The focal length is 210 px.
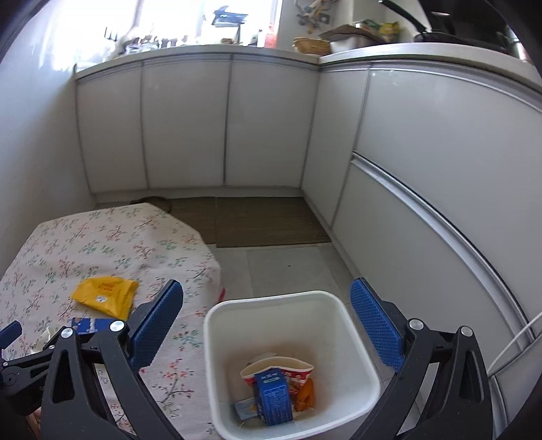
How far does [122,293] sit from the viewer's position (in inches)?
10.27

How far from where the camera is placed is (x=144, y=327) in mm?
62

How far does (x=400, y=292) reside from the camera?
418mm

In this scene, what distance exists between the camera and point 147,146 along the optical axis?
81.5cm

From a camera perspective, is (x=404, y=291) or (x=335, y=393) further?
(x=404, y=291)

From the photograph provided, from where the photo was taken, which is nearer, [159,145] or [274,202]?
[159,145]

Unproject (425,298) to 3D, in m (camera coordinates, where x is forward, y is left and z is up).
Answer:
(0.337, -0.347, -0.163)

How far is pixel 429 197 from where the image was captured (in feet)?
1.120

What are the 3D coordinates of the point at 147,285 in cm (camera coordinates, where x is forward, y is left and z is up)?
(30.0, 20.0, -10.5)

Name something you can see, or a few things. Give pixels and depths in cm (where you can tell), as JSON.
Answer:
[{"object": "white bin", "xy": [358, 342], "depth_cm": 25.2}, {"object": "blue carton", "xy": [272, 396], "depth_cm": 28.7}, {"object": "brown mat", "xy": [261, 220], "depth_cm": 95.0}, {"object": "white cable", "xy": [527, 327]}]

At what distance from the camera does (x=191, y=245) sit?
0.474 m

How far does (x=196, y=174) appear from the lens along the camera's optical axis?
0.954m

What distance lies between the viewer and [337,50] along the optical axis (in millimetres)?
588

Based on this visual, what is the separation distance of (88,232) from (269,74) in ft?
2.884

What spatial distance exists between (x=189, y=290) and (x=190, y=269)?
5.3cm

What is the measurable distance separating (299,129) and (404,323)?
3.222 feet

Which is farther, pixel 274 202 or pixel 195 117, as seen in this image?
pixel 274 202

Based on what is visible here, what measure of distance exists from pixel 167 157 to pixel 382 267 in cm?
96.5
